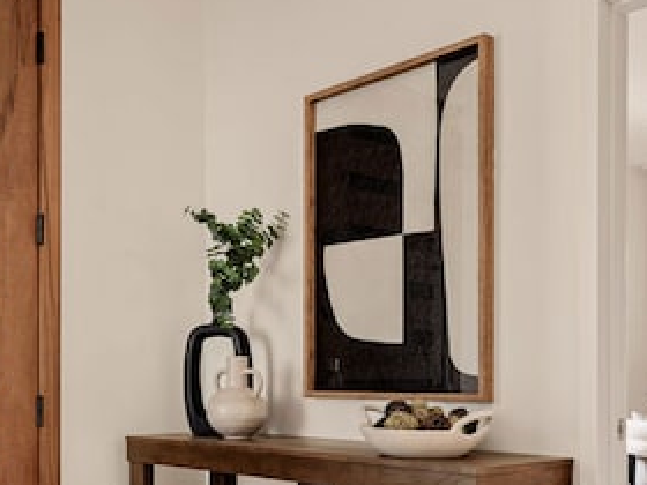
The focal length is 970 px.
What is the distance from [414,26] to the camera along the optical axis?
124 inches

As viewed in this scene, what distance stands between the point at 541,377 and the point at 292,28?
5.57ft

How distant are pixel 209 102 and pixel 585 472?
7.41 ft

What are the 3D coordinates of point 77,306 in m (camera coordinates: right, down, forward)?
(-0.90, 0.24, 3.60)

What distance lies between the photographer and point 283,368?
11.7 ft

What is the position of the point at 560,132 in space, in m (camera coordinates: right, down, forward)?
(0.65, -0.30, 2.64)

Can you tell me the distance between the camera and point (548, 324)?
8.67ft

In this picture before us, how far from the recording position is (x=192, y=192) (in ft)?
13.1

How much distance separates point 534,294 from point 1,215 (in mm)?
1882

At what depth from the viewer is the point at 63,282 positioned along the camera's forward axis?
11.7 feet

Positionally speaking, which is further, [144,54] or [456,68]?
[144,54]

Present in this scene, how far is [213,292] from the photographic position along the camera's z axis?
3488mm

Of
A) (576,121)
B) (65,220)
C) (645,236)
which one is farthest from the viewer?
(645,236)

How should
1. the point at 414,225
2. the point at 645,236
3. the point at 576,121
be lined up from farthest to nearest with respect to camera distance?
the point at 645,236, the point at 414,225, the point at 576,121

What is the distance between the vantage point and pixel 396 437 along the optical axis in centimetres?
255

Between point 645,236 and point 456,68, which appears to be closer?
point 456,68

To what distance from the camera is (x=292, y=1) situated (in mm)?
3661

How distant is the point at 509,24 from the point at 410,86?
415 millimetres

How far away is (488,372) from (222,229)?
1.18 metres

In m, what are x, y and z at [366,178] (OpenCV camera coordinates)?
(0.15, -0.21, 3.25)

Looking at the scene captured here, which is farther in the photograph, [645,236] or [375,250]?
[645,236]

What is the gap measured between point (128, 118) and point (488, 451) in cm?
195

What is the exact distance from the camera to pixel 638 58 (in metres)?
4.82
